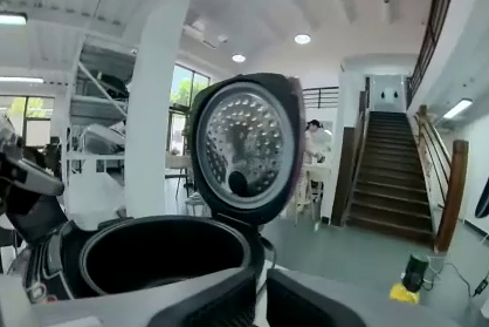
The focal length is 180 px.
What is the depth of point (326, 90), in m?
5.161
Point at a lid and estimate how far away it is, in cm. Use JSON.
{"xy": [246, 129], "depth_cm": 30.7}
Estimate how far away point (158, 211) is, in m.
1.234
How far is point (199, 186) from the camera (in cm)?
38.6
